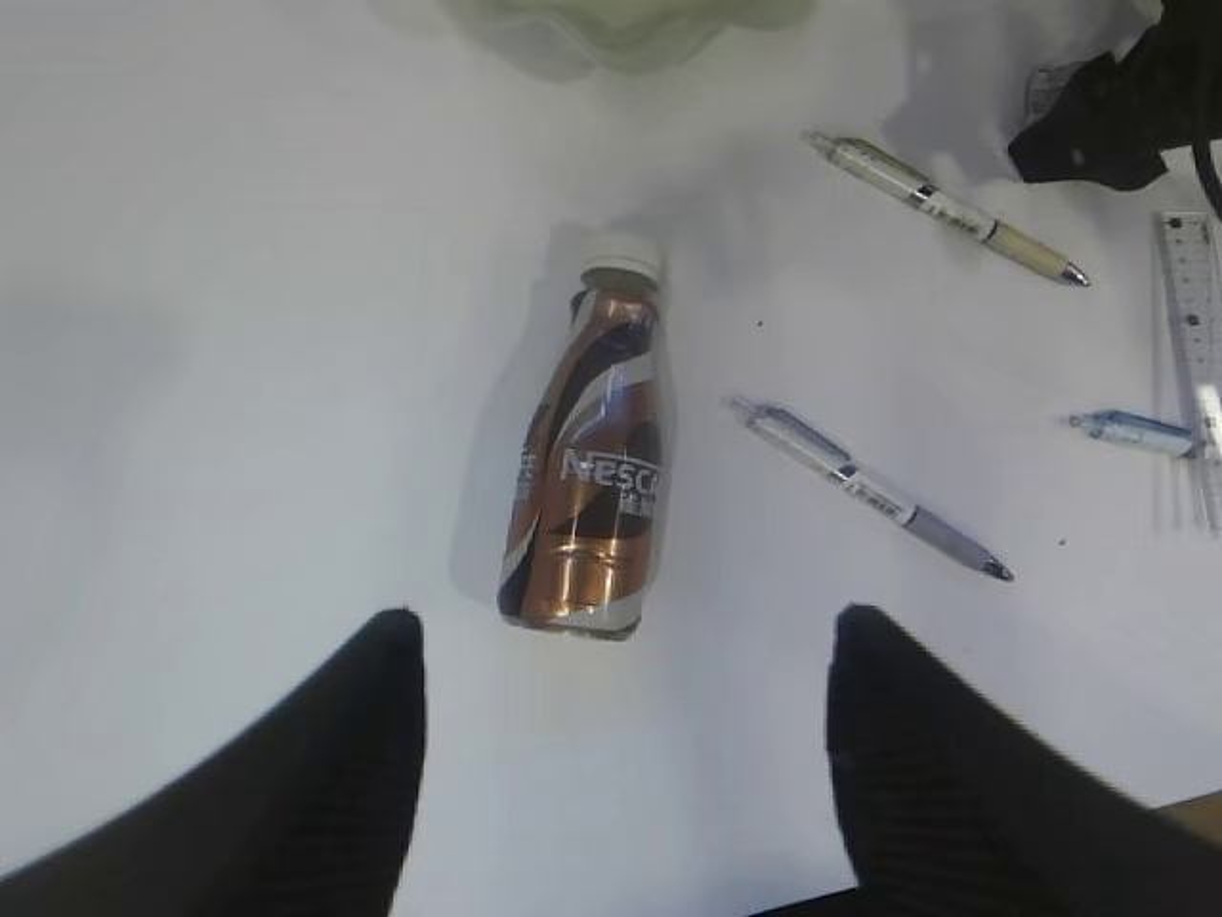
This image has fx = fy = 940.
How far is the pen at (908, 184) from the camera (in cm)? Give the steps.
Real size ≈ 14.9 cm
Edges: (810, 131), (1089, 283)
Size in pixels = √((1089 - 810)² + (283 - 131)²) = 318 px
Depth = focal length · real size / size in pixels = 940 · 14.9 / 318 = 44.0 cm
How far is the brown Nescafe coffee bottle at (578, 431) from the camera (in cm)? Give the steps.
Real size ≈ 5.2 cm
Edges: (531, 423), (660, 445)
Size in pixels = √((660 - 531)² + (445 - 423)²) = 131 px
Depth = focal length · real size / size in pixels = 940 · 5.2 / 131 = 37.3 cm
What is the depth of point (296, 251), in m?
0.405
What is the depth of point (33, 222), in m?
0.393
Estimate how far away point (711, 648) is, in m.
0.409
